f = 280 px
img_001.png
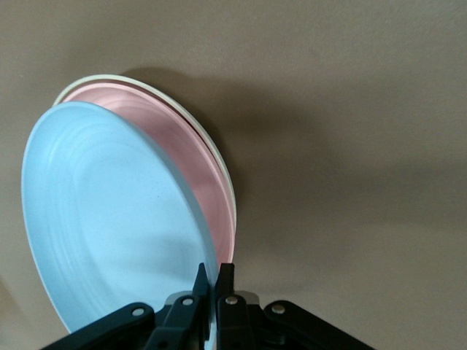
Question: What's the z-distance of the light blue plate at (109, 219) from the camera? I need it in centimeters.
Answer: 22.3 centimetres.

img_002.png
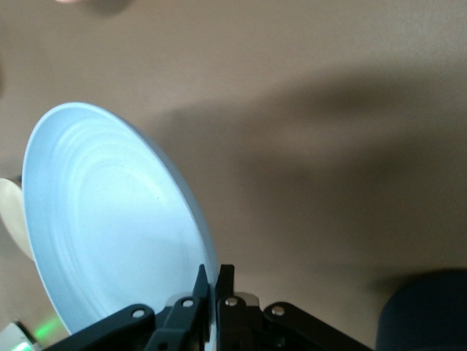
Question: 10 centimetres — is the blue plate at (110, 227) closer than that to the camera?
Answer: No.

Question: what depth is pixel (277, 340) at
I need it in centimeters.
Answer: 10.5 centimetres.

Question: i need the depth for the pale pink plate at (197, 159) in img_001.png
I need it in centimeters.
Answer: 20.0 centimetres.

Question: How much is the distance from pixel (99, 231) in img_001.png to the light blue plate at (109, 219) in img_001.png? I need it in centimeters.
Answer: 1.9 centimetres.

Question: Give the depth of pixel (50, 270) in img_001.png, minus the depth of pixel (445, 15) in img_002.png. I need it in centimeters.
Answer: 5.2 centimetres.

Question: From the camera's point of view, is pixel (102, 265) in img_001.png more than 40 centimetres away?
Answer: No.

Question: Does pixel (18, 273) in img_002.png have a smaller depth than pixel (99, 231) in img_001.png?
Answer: No.

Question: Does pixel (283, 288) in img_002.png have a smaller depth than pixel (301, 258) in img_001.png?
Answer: No.

